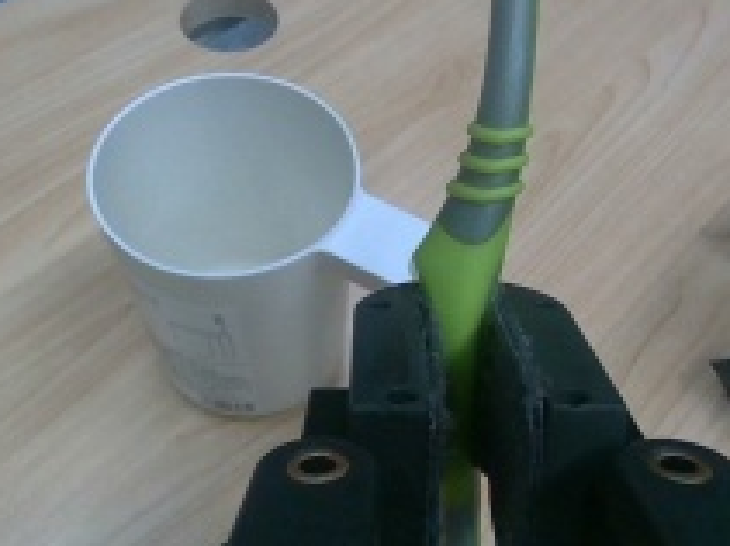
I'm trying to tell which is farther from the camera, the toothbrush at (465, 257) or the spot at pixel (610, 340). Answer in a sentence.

Comparing the toothbrush at (465, 257) with the spot at pixel (610, 340), the object at greater depth is the spot at pixel (610, 340).

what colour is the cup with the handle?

the cup is white.

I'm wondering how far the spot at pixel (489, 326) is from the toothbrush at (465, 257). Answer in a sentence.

From the toothbrush at (465, 257) to the spot at pixel (489, 326) it is 0.010 meters.

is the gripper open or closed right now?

closed, holding something

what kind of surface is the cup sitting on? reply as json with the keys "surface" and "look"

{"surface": "table or desk top", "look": "light wood grain"}

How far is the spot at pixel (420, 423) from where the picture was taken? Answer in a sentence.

By my estimate, the spot at pixel (420, 423) is 0.078 meters from the camera.

